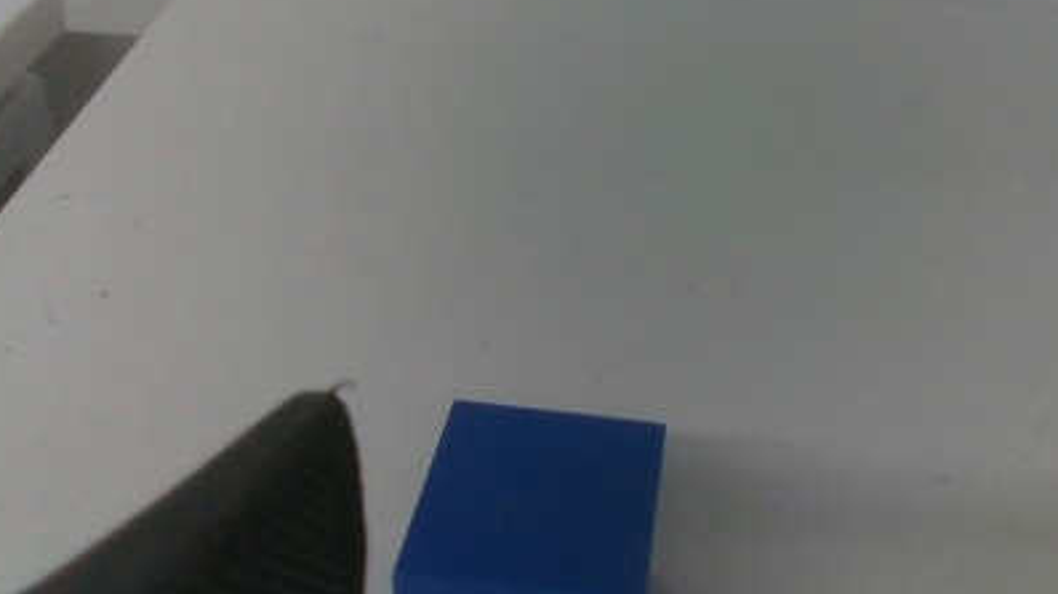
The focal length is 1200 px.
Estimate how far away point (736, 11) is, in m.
0.598
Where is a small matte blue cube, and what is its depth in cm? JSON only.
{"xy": [523, 558], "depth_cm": 25.0}
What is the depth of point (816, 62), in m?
0.557
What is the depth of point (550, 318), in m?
0.391
